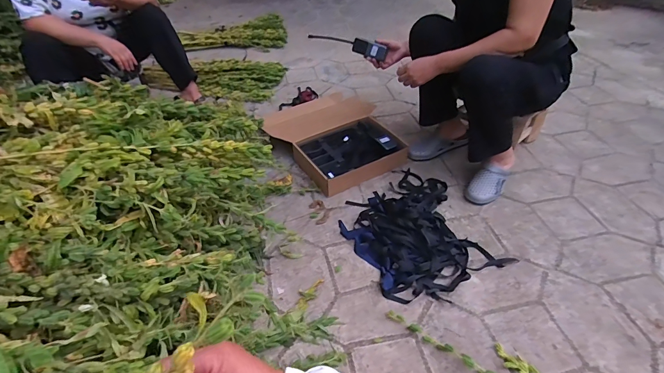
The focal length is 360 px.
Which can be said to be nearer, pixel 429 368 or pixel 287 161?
pixel 429 368

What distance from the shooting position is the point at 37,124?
740mm

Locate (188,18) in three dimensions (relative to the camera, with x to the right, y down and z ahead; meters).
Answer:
(-0.956, -1.123, 2.378)

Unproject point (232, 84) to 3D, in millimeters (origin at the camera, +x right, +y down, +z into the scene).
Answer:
(-479, -495, 1723)

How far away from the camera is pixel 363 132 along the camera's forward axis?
133.2cm

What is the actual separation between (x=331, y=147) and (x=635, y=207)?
0.96 meters

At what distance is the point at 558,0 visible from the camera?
0.94 m

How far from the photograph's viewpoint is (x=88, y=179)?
2.198 ft

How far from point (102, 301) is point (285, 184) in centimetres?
71.8

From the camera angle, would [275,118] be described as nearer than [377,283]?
No

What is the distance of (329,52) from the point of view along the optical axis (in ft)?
6.65

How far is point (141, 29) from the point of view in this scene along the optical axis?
145.2 cm

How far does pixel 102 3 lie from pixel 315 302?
1.25 m

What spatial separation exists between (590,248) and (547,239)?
10.2 cm

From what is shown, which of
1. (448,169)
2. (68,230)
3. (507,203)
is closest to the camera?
(68,230)

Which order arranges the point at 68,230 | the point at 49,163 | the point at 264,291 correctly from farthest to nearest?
the point at 264,291 > the point at 49,163 > the point at 68,230

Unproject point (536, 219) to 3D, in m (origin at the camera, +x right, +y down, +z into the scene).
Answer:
(0.619, 0.100, 1.079)

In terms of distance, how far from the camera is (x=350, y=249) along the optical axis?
3.394 feet

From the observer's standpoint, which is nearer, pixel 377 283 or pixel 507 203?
pixel 377 283

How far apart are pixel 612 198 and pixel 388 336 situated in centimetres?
82.3

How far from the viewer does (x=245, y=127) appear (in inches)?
41.72

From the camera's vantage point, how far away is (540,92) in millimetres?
1041

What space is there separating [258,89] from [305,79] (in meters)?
0.24
